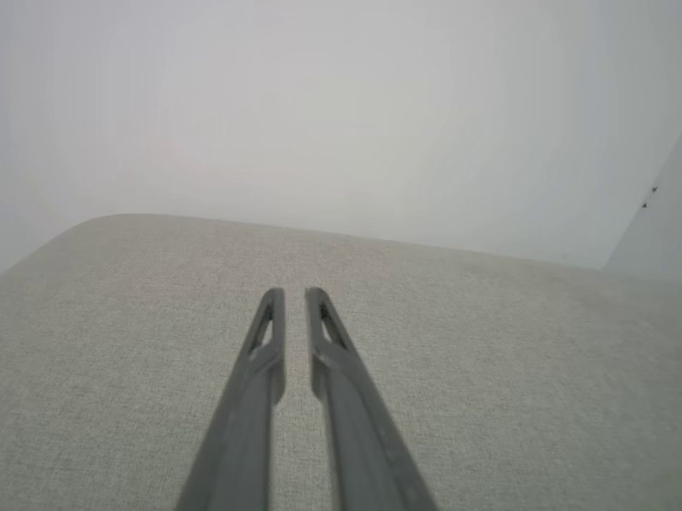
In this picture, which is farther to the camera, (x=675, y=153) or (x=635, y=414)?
(x=675, y=153)

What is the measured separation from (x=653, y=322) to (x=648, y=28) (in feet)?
1.65

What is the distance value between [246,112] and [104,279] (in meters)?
0.38

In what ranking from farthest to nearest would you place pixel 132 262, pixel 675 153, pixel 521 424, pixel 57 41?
1. pixel 675 153
2. pixel 57 41
3. pixel 132 262
4. pixel 521 424

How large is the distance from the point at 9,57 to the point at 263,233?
0.54 m

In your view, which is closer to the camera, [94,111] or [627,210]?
[94,111]

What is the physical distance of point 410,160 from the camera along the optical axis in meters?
0.68

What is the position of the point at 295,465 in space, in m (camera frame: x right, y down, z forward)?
(-0.029, 0.132, 0.223)

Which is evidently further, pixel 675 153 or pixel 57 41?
pixel 675 153

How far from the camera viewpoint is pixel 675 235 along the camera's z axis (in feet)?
2.62

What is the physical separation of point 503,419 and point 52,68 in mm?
782

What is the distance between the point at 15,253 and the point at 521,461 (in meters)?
0.94

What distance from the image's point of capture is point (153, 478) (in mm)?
199

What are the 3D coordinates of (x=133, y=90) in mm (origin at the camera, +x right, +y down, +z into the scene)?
(-355, -284, 554)

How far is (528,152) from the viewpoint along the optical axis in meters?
0.69

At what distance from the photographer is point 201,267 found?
0.39m

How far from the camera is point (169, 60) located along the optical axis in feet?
1.77

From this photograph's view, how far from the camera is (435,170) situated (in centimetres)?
69.1

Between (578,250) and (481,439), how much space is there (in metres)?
0.70

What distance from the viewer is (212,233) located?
18.71 inches

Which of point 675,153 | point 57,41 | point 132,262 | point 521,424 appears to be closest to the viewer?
point 521,424

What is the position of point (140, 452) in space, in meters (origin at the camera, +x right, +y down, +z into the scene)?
(-0.124, 0.123, 0.208)

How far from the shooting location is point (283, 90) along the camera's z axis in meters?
0.59
